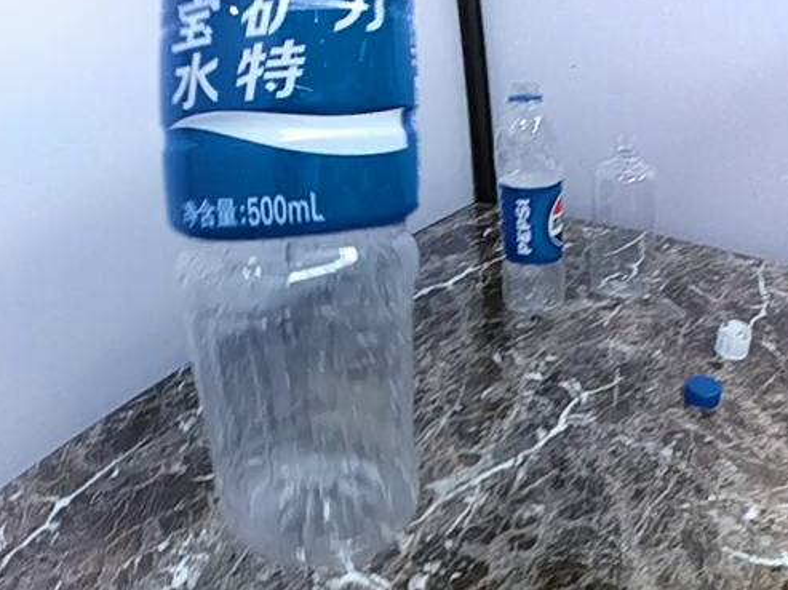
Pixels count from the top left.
Measured across, the bottle at 529,170 comes to 56 mm.
The white cap at 736,333 and the bottle at 529,170 sit about 241 mm from each other.
From the viewpoint of this photo, the blue cap at 704,390 is 405 mm away.
The z-distance from the camera to the white cap at 736,333 is 445 mm.
